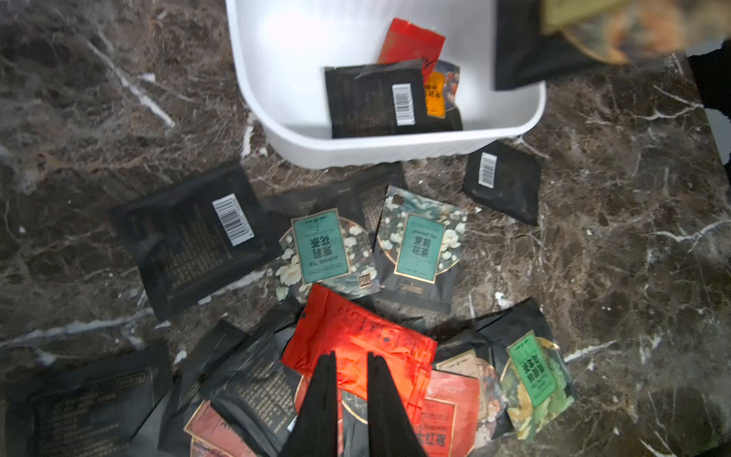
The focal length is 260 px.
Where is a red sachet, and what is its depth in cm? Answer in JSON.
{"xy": [336, 326], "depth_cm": 18.1}
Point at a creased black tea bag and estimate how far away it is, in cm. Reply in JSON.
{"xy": [194, 230], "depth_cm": 18.2}
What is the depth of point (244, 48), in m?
0.156
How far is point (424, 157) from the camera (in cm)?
23.7
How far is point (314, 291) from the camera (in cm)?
19.3
